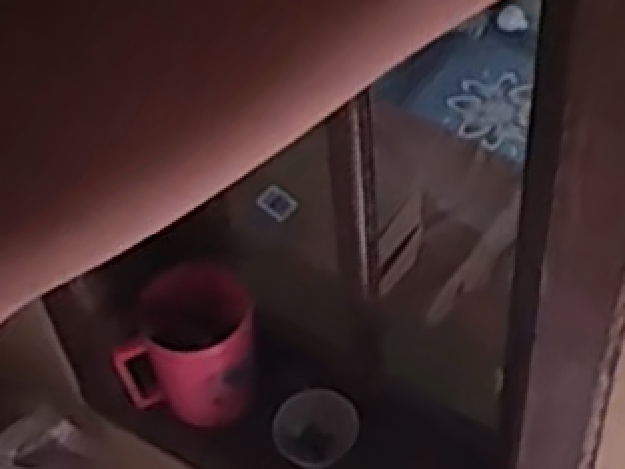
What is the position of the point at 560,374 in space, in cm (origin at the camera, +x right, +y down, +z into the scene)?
(13.9, 7.9, 67.5)

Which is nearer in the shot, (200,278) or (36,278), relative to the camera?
(36,278)

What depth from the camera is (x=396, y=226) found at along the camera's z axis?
1.468m

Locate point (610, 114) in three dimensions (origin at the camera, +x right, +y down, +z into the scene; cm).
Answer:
(12.4, -5.0, 49.8)

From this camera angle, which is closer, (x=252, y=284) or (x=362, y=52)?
(x=362, y=52)

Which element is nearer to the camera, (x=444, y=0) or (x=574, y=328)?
(x=444, y=0)

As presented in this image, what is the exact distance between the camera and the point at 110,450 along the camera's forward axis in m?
1.261

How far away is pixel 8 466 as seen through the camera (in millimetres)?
1074

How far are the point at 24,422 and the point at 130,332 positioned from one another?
0.118 m

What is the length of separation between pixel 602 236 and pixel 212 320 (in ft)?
1.927

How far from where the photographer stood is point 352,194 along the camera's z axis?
884mm

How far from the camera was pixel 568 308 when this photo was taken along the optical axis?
0.623m

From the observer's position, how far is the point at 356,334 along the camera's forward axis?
3.451 feet

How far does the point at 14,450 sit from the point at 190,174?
79.4cm

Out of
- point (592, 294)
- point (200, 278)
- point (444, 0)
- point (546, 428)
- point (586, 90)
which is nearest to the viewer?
point (444, 0)

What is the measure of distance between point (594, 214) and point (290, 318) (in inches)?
22.38

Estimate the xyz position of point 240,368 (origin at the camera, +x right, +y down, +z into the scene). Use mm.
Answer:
(-62, 116, 1071)

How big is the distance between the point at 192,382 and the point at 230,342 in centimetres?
5.6

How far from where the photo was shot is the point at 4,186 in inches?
12.99

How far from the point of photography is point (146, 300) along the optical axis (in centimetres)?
109.0

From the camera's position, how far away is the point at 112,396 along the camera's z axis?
1171mm

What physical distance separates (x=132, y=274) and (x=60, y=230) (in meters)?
0.747

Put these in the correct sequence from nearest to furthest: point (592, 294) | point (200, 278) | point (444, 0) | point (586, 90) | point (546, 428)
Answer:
point (444, 0)
point (586, 90)
point (592, 294)
point (546, 428)
point (200, 278)
